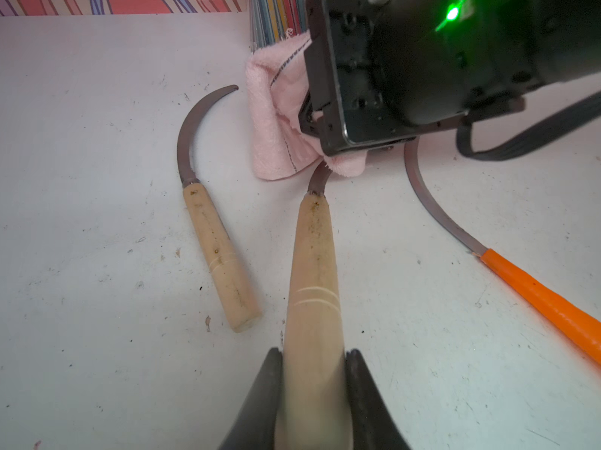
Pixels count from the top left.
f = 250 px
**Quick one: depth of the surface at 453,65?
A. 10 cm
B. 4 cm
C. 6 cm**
A

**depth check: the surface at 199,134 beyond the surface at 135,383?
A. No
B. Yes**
B

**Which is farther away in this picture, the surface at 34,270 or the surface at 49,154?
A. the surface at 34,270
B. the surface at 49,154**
B

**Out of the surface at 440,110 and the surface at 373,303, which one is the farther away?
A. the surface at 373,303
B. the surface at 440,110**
A

